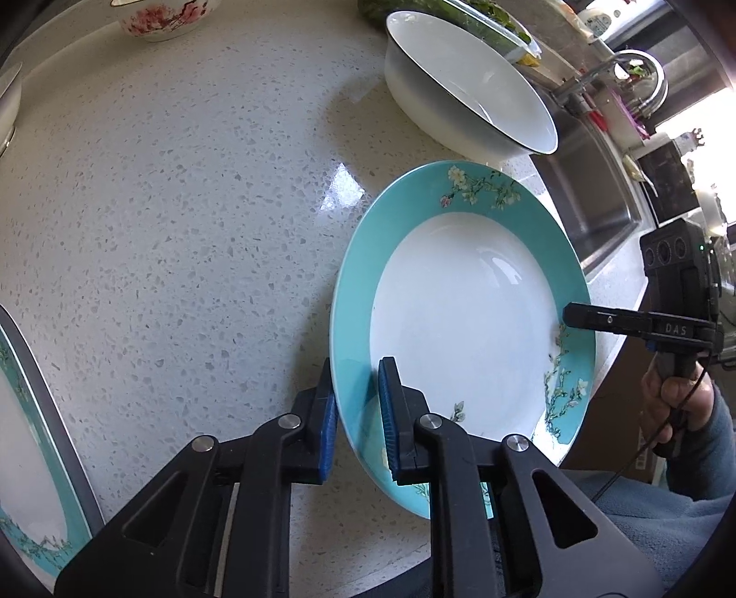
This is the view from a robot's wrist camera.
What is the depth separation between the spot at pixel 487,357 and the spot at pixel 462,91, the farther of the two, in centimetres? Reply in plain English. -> The difference in camera distance, the spot at pixel 462,91 minus the spot at pixel 487,357, is 6.1 cm.
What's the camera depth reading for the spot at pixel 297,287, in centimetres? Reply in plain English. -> Seen from the camera, the spot at pixel 297,287 lies at a depth of 15.3 cm.
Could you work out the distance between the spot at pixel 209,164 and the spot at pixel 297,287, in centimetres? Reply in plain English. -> A string stretched from the spot at pixel 209,164 to the spot at pixel 297,287 would measure 10.0 cm.
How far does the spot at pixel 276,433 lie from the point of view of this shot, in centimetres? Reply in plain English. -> Relative to the camera, the spot at pixel 276,433 sits at a depth of 7.0 cm.
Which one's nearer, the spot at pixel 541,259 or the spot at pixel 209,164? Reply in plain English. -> Weighing the spot at pixel 541,259 against the spot at pixel 209,164 for camera distance, the nearer is the spot at pixel 209,164.
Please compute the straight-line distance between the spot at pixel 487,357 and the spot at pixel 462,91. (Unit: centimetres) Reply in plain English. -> Going straight from the spot at pixel 487,357 to the spot at pixel 462,91 covers 25.4 cm.
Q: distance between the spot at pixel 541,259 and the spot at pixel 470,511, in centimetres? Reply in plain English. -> The real-world distance between the spot at pixel 541,259 and the spot at pixel 470,511 is approximately 18.6 cm.
